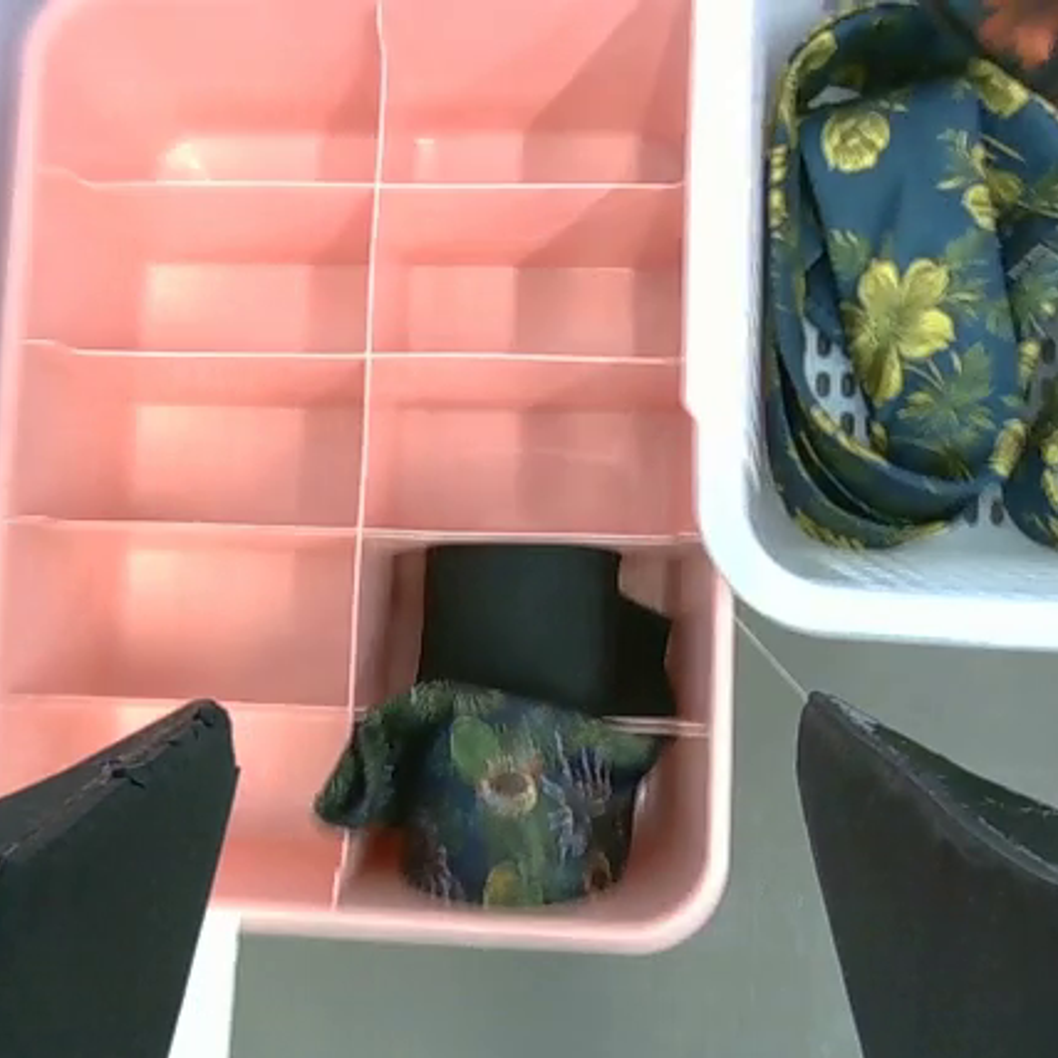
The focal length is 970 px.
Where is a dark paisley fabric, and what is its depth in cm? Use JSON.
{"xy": [947, 211], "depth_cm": 33.9}
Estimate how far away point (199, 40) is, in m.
0.345
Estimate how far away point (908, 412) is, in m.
0.345
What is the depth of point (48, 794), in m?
0.103
